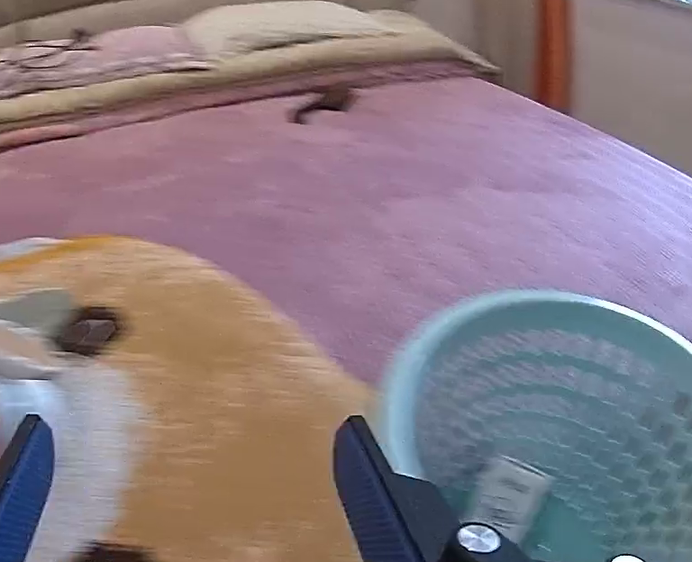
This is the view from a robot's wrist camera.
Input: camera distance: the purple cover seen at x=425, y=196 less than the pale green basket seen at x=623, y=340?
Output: No
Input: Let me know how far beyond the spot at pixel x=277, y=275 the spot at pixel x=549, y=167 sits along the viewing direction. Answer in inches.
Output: 14.1
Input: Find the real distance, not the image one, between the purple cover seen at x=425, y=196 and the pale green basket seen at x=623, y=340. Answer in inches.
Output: 24.1
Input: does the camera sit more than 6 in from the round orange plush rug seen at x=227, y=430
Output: Yes
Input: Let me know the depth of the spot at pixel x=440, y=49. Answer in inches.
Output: 69.6
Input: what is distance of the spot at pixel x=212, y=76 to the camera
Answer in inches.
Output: 59.0
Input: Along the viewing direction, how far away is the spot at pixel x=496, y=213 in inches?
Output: 36.2
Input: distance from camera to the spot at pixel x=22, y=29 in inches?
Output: 63.9
